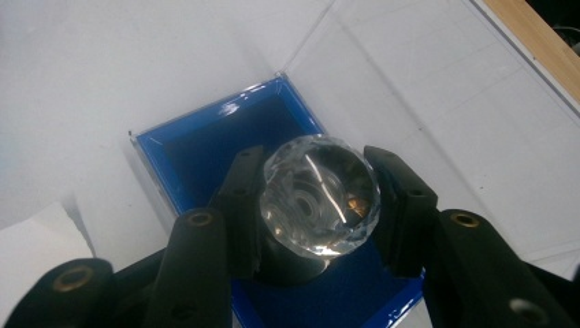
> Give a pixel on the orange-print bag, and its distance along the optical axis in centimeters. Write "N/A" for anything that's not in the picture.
N/A
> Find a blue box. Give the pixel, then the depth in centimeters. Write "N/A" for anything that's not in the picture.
207,152, 14.2 cm
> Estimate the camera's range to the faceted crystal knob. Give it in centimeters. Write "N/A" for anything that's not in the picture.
~8.9 cm
